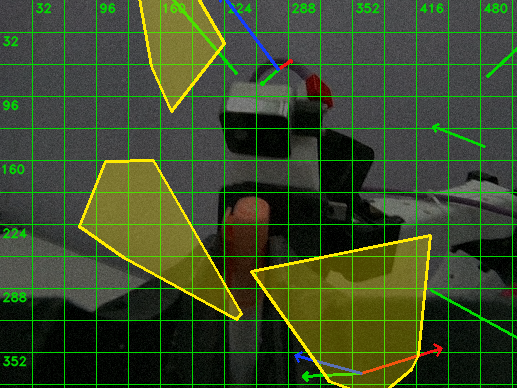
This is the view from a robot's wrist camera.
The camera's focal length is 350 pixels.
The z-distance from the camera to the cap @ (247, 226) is 5.3 inches.
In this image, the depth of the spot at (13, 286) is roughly 22.5 inches.
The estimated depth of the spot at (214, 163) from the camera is 28.5 inches.
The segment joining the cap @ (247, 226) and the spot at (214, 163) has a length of 23.7 inches.
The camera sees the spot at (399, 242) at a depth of 13.2 inches.
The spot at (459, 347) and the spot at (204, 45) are 28.5 inches apart.
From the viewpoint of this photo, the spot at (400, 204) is 14.3 inches away.
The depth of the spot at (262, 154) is 8.6 inches.
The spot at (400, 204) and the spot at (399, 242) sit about 1.9 inches from each other.
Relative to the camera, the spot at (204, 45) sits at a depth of 26.7 inches.
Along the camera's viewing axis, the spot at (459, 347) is 1.2 inches out.
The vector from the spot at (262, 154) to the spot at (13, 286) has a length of 22.5 inches.
